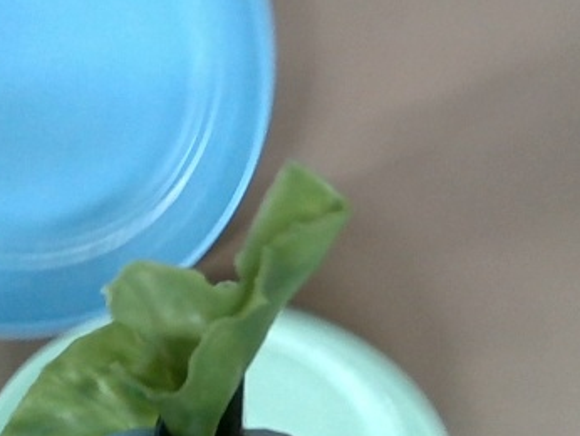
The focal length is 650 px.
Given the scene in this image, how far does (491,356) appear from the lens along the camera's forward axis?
0.29 m

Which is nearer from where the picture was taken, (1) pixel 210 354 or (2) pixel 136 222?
(1) pixel 210 354

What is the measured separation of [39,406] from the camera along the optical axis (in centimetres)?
14.8

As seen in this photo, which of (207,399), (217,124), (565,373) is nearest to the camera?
(207,399)

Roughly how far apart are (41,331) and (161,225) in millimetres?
65

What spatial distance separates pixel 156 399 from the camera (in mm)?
136

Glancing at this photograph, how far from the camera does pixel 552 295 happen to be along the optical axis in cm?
28.0

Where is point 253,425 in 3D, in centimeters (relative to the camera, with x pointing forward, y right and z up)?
(29.0, -1.6, -9.0)

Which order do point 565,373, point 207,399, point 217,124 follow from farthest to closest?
1. point 565,373
2. point 217,124
3. point 207,399

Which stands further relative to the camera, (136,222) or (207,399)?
(136,222)

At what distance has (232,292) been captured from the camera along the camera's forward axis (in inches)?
5.50

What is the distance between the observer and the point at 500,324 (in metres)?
0.28

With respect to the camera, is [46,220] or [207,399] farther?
[46,220]

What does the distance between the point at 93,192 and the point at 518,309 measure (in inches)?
7.18

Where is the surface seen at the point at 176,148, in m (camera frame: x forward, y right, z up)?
(0.244, -0.043, 0.027)

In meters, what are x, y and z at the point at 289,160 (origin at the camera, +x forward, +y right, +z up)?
(0.250, -0.001, 0.023)

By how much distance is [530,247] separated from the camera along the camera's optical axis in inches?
10.60

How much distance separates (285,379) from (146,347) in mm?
153

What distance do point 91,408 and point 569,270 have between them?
8.09 inches

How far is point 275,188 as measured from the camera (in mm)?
154

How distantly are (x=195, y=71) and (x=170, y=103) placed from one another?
0.62 inches

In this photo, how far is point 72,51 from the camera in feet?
0.75
